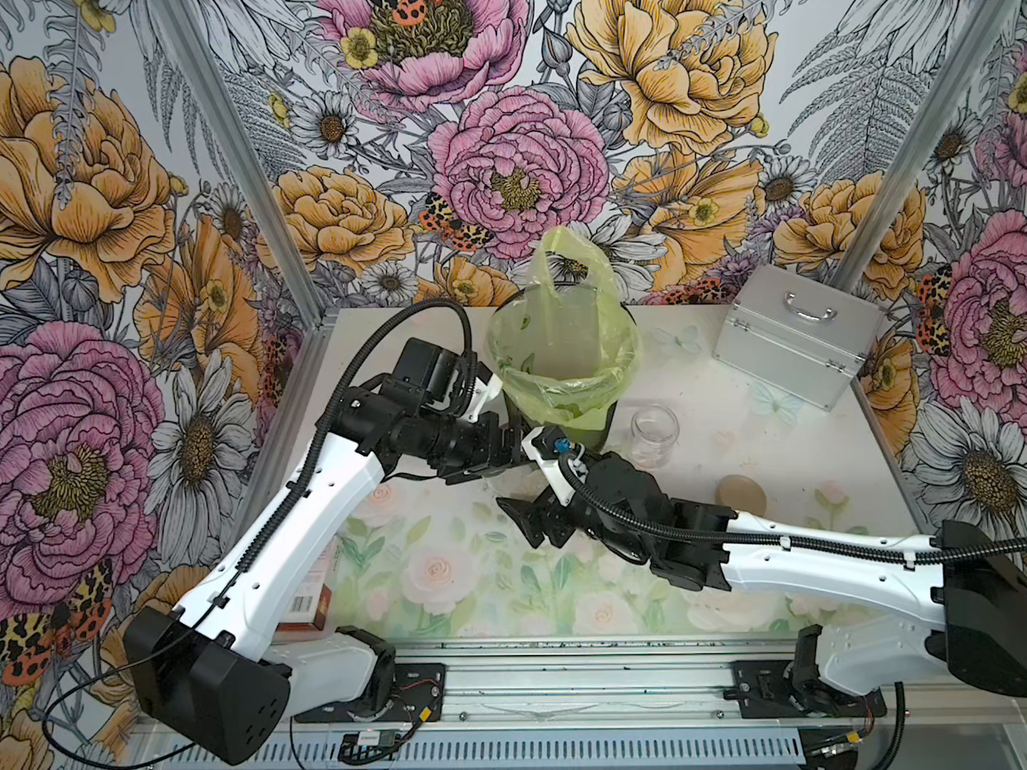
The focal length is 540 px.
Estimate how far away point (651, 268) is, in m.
1.196
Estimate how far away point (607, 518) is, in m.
0.558
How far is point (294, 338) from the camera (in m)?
1.199
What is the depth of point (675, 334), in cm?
120.1
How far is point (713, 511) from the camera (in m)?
0.574
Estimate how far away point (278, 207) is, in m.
1.062
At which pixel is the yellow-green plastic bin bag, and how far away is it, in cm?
(565, 346), 98.7 cm
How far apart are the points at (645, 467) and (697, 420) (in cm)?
12.9
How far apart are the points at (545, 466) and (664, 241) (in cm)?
60.8
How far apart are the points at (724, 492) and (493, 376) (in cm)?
48.8
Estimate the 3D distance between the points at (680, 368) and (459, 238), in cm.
53.7
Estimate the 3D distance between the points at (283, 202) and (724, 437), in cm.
96.7
